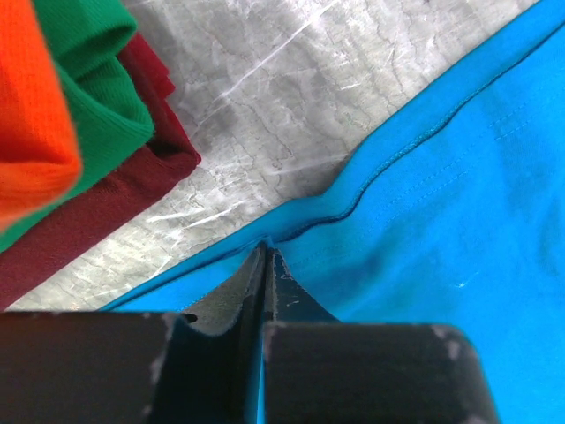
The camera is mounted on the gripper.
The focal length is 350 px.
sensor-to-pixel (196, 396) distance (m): 0.046
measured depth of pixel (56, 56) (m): 0.063
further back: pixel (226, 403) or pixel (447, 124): pixel (447, 124)
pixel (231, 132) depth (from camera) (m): 0.129
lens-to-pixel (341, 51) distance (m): 0.117
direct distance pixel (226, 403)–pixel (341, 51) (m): 0.109
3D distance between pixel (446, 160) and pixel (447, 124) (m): 0.014
